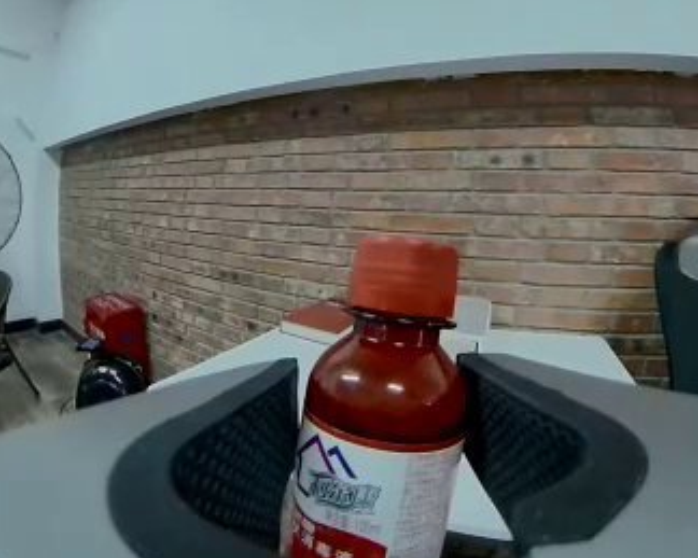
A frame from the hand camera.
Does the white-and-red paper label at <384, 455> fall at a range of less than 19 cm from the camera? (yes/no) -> yes
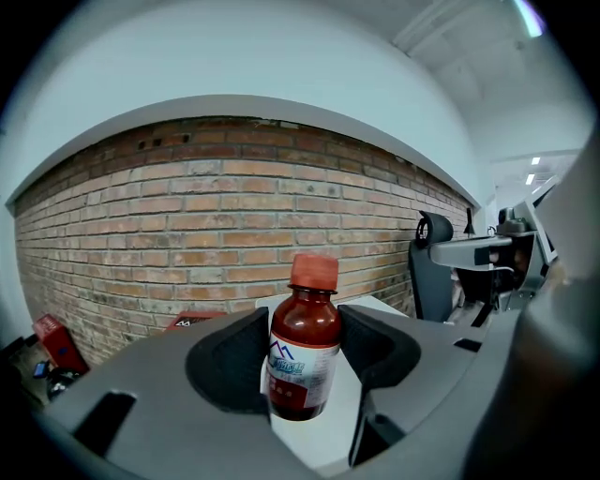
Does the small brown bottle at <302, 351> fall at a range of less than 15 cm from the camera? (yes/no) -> yes
